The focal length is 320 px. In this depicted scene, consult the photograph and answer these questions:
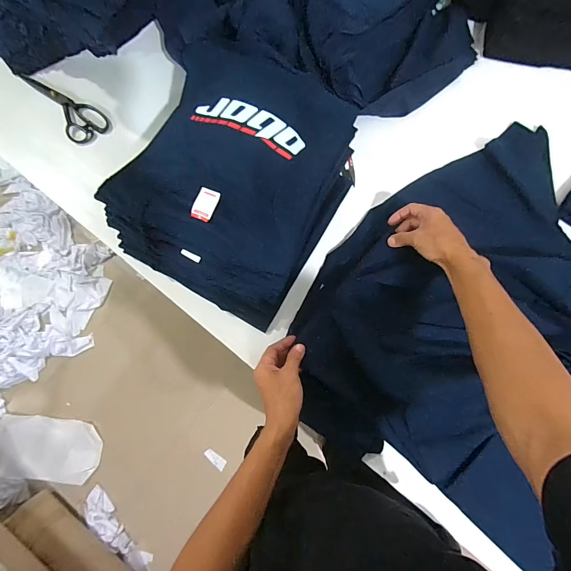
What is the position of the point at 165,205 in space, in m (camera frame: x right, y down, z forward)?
(-0.185, -0.122, 0.485)

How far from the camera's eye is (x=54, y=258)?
1.434m

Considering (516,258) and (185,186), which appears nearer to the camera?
(185,186)

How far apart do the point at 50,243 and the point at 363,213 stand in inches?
58.55

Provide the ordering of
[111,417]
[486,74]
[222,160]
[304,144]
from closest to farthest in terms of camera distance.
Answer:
1. [222,160]
2. [304,144]
3. [486,74]
4. [111,417]

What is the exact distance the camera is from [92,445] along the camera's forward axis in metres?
1.356

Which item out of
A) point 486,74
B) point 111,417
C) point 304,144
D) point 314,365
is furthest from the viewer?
point 111,417

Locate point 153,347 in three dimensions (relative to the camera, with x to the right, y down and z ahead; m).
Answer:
(-0.606, 0.284, 1.446)

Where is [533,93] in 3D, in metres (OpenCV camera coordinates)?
(0.518, -0.402, 0.662)

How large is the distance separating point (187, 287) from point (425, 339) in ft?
1.435

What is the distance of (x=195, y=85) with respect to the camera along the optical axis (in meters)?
0.541

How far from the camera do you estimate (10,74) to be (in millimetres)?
631

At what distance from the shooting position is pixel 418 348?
1.867 feet

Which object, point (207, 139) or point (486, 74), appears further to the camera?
point (486, 74)

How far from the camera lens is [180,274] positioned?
1.806 ft

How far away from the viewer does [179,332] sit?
4.749ft

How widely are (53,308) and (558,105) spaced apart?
183.9 centimetres

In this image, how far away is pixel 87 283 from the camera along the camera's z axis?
144.6cm

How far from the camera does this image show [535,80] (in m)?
0.673

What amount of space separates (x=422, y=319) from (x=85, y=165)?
69.7 cm

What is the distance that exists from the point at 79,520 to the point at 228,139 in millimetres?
1658

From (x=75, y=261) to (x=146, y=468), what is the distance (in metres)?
0.976

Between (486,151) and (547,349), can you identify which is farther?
(486,151)
